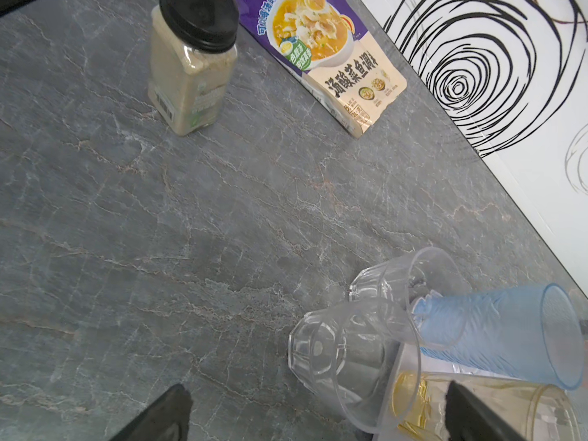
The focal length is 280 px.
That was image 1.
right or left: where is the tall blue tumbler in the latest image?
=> right
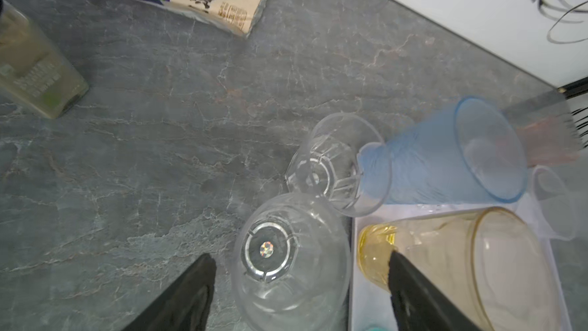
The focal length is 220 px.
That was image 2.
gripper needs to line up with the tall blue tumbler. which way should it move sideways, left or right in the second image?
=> right
